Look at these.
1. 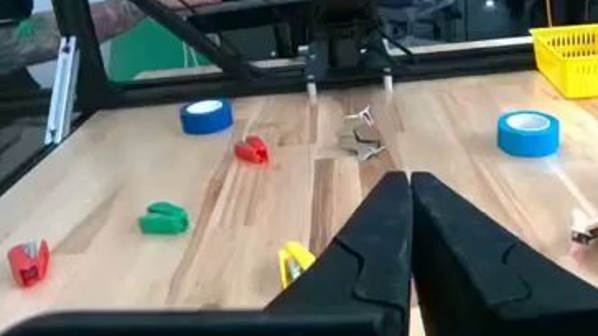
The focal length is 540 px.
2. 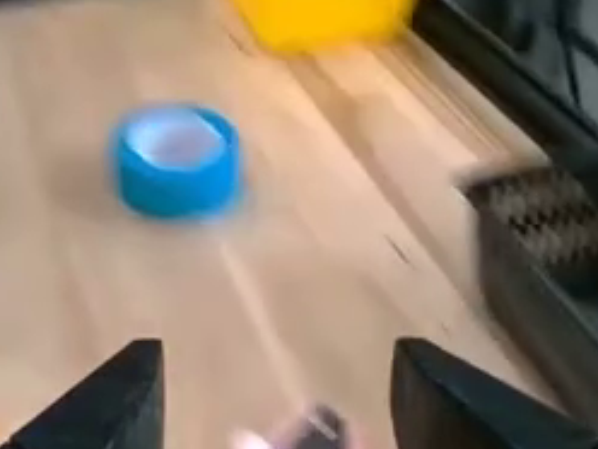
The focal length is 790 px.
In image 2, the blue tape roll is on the left.
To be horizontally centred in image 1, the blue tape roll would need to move left.
